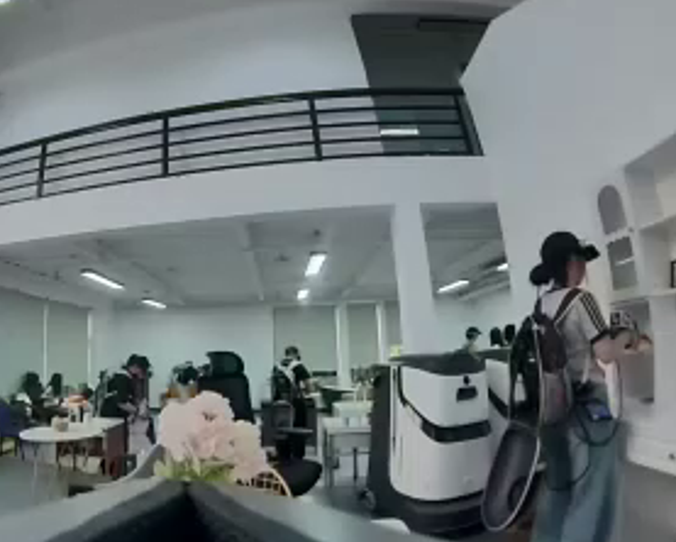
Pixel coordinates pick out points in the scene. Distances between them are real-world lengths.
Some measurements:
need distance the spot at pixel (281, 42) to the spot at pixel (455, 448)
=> 434.4 cm
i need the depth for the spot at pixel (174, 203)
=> 325.7 cm
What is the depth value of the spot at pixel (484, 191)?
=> 370.8 cm
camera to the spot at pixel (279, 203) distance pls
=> 340.0 cm
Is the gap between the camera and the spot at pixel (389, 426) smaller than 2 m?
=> nope
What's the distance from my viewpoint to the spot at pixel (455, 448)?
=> 217.9 cm
